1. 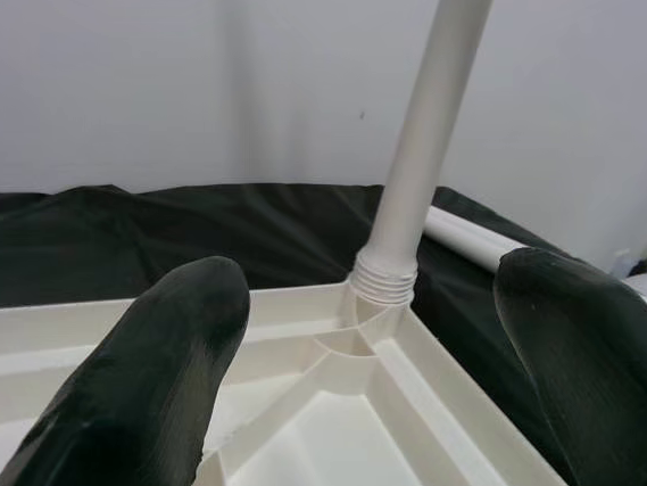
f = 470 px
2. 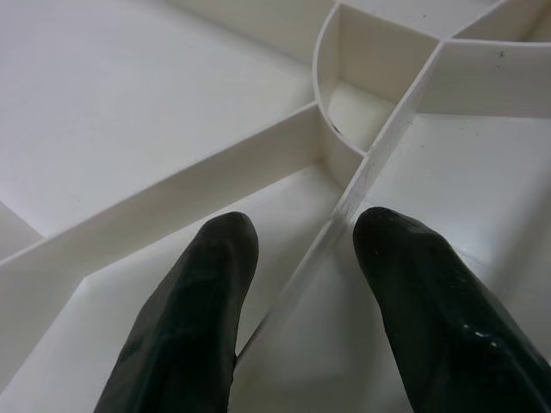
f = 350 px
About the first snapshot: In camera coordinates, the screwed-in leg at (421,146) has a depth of 29.4 centimetres.
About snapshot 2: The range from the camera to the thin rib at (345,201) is 10.5 centimetres.
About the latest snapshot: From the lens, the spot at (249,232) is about 9.0 centimetres away.
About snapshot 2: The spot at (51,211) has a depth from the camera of 14.2 centimetres.
